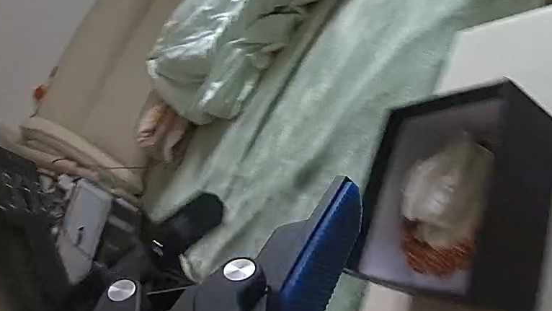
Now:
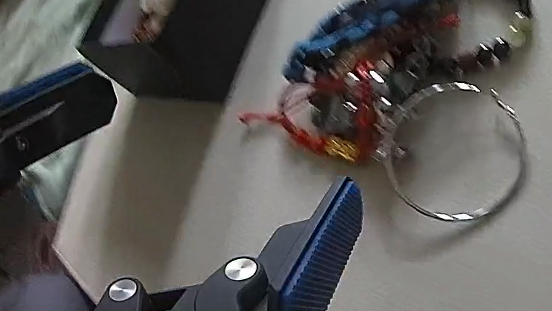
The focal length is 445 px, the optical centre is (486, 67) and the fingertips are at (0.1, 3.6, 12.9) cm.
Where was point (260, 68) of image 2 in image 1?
out of view
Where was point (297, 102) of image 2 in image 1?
out of view
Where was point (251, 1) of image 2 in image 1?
[538, 197]
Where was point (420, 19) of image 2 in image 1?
out of view
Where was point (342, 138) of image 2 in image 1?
out of view
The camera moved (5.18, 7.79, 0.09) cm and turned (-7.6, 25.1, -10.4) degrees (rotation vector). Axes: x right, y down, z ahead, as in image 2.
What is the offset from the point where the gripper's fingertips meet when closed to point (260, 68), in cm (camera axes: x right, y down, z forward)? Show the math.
Same point in image 1: out of view, so can't triangulate
Depth ≈ 21.5 cm
Right of the camera ≈ -12.0 cm
Down from the camera ≈ 0.1 cm
Offset = (right, down, depth) − fingertips = (-12.0, 0.1, 21.5) − (0.1, 3.6, 12.9) = (-12.1, -3.5, 8.6) cm
Between the fingers? no
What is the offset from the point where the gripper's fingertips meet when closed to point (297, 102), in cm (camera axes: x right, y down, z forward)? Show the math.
Same point in image 1: out of view, so can't triangulate
Depth ≈ 19.6 cm
Right of the camera ≈ -8.9 cm
Down from the camera ≈ 1.6 cm
Offset = (right, down, depth) − fingertips = (-8.9, 1.6, 19.6) − (0.1, 3.6, 12.9) = (-9.0, -2.0, 6.7) cm
Between the fingers? no
